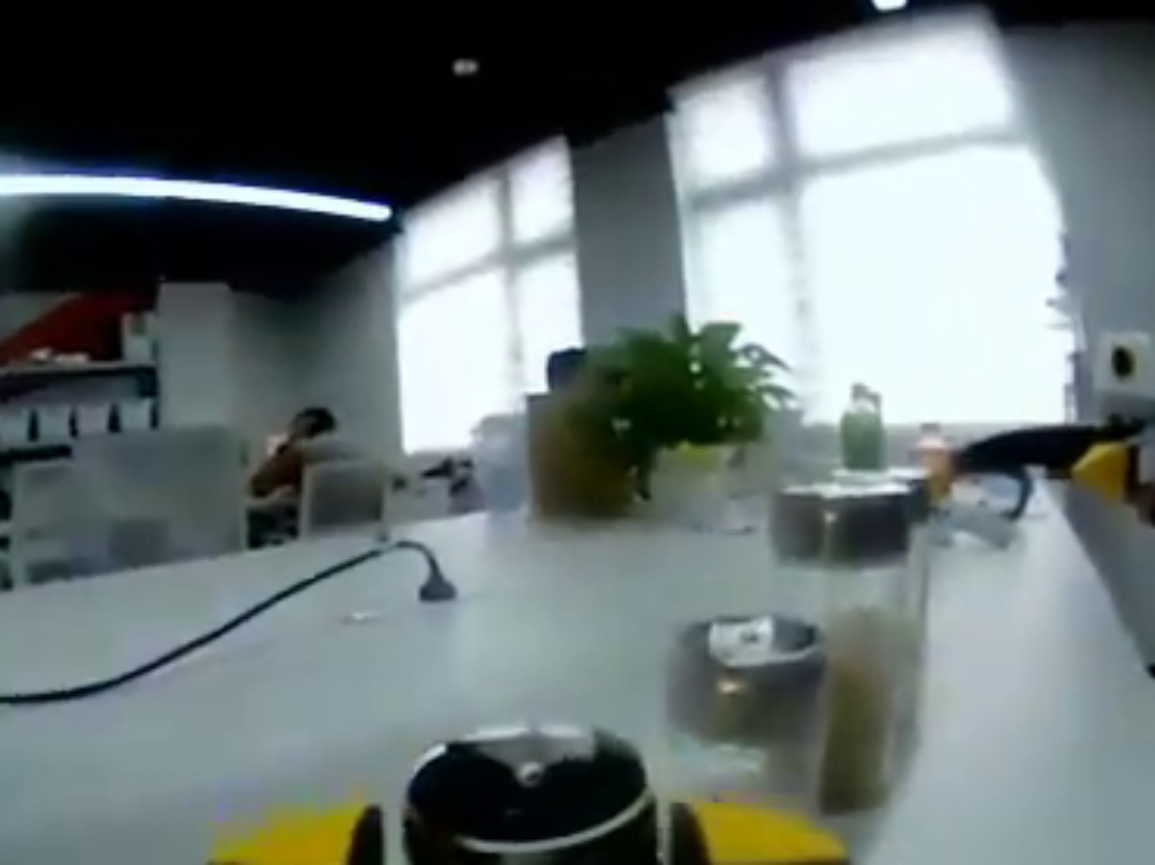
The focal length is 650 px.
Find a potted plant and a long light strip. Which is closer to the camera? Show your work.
Potted plant: at (683, 396), depth ≈ 108.0 cm
Long light strip: at (122, 185), depth ≈ 258.9 cm
Compare the depths: 108.0 < 258.9
Closer to the camera: potted plant
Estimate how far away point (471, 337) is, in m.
4.038
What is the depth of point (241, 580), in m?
0.800
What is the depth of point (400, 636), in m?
0.513
